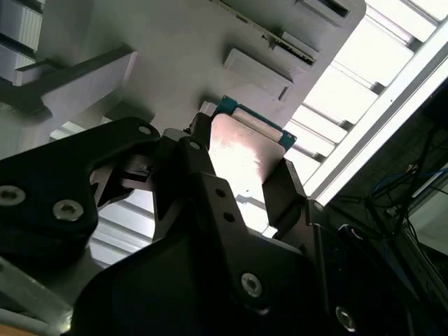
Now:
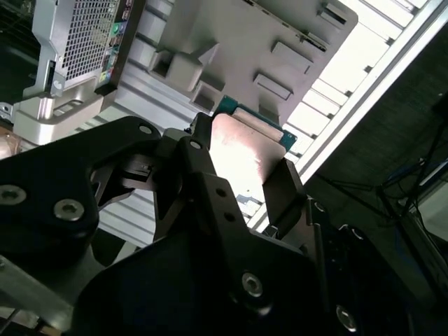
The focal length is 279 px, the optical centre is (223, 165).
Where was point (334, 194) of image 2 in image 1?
hidden
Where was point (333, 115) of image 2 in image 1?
[324, 157]
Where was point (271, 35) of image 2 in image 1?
[222, 34]
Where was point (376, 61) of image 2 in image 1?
[393, 77]
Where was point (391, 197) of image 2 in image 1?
[379, 205]
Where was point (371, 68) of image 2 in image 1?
[384, 87]
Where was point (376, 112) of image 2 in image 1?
hidden
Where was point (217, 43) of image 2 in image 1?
[132, 50]
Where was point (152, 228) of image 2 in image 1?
hidden
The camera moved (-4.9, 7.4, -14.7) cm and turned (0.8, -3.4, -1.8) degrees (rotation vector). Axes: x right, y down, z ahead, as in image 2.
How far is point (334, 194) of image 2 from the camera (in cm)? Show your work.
In image 1: hidden, so can't triangulate
Depth ≈ 140.9 cm
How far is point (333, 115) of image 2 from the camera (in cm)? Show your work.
In image 1: (324, 157)
Lens distortion: small
With the camera's turn undone = (324, 157) rotated by (-0.8, 3.4, 1.8) degrees = (343, 164)
Parallax in y = 164 - 115 = 49 px
Pixels from centre = 164 - 165 = -1 px
Depth = (focal length × move down - pixels from centre × move ahead) / parallax = (279 × 7.4 - (-1) × (-14.7)) / 49 = (2064.6 - 14.7) / 49 = 2049.9 / 49 = 41.8 cm
